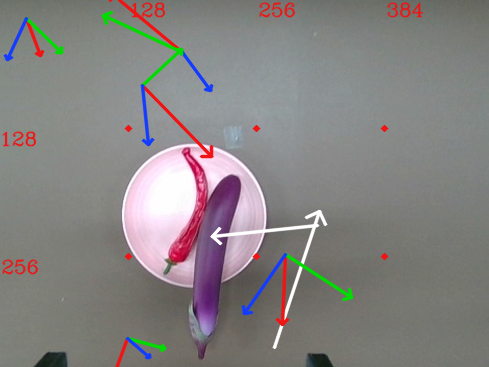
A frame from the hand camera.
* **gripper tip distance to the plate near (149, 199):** 41.9 centimetres
